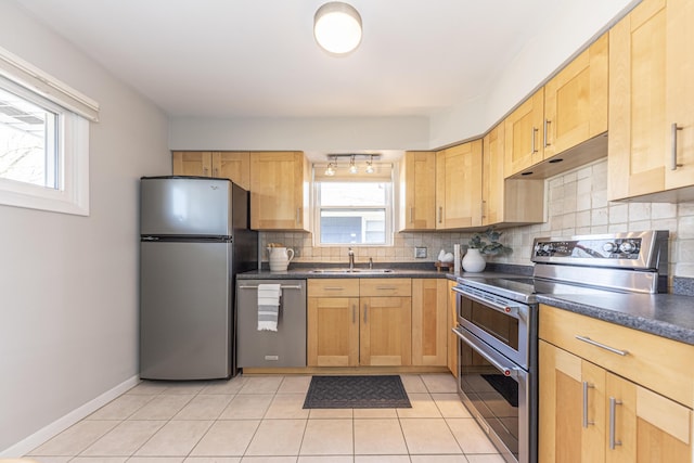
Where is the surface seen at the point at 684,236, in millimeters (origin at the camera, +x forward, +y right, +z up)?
(1412, 1482, -24)

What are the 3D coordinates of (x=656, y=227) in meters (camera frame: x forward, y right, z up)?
(1.52, 1.46, 0.02)

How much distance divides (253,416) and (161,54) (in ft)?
8.12

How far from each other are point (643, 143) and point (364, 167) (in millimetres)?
2586

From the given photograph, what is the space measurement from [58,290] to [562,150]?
2999 mm

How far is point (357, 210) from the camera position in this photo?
12.0ft

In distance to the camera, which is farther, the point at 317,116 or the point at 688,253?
the point at 317,116

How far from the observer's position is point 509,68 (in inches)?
87.7

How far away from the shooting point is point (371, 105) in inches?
112

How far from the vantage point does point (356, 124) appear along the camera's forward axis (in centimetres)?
312

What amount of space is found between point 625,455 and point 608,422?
3.5 inches

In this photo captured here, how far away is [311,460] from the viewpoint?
66.6 inches

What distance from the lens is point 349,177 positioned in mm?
3635

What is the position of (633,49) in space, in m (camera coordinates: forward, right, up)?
(1.29, 1.15, 0.73)

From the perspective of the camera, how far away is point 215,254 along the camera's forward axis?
104 inches

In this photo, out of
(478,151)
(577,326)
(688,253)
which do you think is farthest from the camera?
(478,151)

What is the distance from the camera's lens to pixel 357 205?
12.0 feet

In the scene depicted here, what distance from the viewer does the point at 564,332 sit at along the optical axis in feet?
4.12

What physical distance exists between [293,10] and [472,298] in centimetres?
198

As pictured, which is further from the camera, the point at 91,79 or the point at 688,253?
the point at 91,79

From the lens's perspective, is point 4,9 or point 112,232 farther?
point 112,232

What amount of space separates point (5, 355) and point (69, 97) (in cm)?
150

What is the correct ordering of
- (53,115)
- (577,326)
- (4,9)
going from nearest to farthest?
(577,326)
(4,9)
(53,115)
